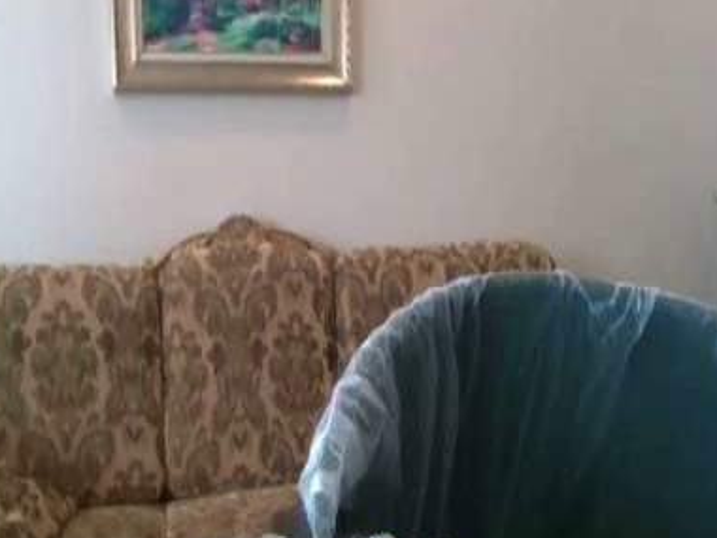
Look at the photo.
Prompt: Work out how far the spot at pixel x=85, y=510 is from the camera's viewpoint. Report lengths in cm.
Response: 154.8 centimeters.

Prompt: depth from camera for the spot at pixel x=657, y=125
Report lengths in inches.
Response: 101.3 inches.

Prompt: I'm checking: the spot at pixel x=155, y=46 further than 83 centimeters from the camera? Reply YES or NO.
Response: YES.

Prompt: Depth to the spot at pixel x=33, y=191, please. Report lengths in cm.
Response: 189.0 centimeters.

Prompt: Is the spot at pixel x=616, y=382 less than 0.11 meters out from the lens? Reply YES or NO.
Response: NO.

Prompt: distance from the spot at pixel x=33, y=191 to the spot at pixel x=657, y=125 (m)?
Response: 2.321 meters.

